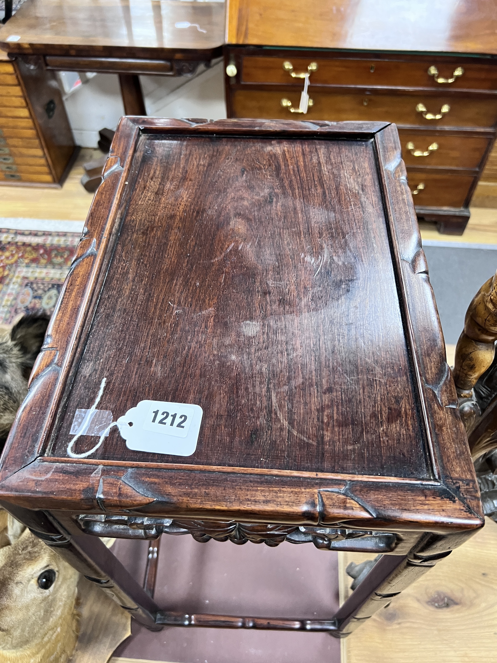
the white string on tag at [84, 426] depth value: 41.0 centimeters
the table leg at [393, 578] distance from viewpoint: 47.0 centimeters
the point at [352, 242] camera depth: 50.7 centimeters
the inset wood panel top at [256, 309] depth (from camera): 47.0 centimeters
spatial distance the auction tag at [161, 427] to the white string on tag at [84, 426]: 5.2 centimeters
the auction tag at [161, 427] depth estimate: 40.7 centimeters
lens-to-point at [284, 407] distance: 41.9 centimeters
